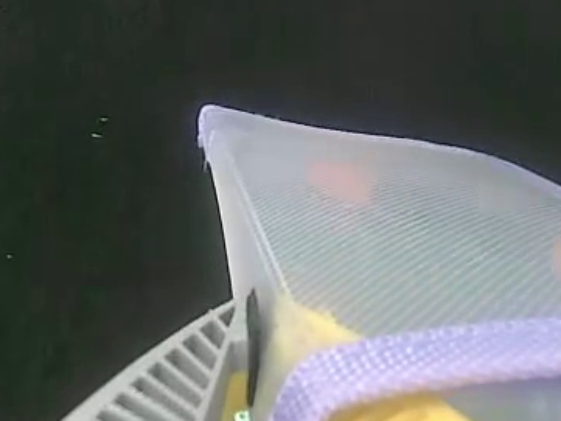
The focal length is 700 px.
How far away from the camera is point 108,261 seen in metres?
0.31

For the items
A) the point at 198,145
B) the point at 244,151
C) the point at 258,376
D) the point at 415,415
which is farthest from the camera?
the point at 198,145

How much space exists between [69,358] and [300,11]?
0.617 ft

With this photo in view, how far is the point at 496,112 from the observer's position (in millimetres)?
348

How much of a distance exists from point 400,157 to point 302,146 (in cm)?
4.5

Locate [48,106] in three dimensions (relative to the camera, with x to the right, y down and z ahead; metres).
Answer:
(-0.099, -0.045, 0.314)

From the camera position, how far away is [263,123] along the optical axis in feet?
0.95

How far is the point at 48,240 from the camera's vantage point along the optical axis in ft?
1.00

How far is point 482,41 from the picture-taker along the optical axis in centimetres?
35.3

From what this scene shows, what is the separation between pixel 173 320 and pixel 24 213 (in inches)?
3.01

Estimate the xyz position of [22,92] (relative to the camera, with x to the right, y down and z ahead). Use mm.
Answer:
(-110, -51, 313)

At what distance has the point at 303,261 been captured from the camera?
18.9 cm

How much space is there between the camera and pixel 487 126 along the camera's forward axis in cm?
34.6

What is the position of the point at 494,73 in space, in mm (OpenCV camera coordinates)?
(109, -70, 351)

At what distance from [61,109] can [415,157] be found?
15.4cm

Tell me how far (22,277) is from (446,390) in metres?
0.24

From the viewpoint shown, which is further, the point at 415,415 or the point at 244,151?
the point at 244,151

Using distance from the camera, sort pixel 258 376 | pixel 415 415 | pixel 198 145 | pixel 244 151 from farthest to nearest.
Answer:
pixel 198 145, pixel 244 151, pixel 258 376, pixel 415 415

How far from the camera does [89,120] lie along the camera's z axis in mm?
316

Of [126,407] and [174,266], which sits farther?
[174,266]

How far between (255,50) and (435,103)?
9.2 cm

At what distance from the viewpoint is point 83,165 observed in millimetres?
312

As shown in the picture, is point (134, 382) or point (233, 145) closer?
point (134, 382)
